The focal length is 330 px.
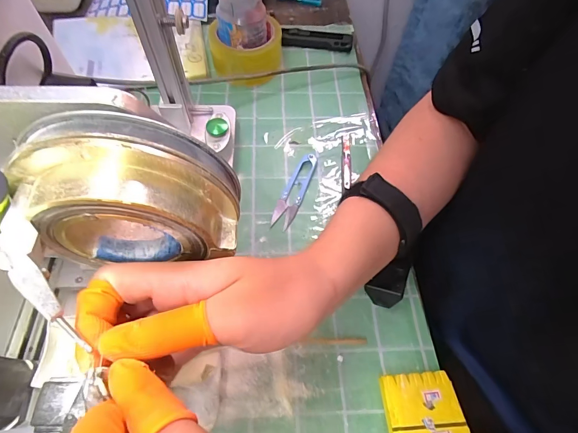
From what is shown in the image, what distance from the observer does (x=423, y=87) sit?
2.227 ft

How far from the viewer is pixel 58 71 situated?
0.335m

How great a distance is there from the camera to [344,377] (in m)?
0.291

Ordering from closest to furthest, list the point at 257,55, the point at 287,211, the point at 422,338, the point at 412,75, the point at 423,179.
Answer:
the point at 423,179 → the point at 422,338 → the point at 287,211 → the point at 257,55 → the point at 412,75

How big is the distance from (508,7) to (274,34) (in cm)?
27.6

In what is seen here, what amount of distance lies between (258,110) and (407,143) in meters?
0.223

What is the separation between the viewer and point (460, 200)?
0.980 ft

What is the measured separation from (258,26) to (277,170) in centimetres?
19.1

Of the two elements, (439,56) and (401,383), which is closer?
(401,383)

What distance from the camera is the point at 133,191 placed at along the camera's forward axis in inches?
6.00

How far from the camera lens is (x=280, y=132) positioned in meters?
0.426

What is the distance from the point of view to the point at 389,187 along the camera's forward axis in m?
0.257

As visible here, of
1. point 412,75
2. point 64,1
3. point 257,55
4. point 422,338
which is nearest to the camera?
point 422,338

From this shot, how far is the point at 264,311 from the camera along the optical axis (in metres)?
0.166

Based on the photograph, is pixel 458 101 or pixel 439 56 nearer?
pixel 458 101

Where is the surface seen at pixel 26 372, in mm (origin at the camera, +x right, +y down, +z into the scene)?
(-178, 106, 225)

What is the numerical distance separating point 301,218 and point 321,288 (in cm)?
17.9

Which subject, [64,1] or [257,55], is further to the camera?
[64,1]

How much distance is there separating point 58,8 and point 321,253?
0.612 meters

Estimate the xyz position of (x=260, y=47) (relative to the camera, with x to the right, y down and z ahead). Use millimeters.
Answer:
(-37, -219, 432)

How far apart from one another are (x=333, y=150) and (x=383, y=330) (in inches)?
8.42

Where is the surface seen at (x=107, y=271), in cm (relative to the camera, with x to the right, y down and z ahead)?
(-9.9, 3.0, 18.0)

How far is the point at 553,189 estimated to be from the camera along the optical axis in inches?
9.08
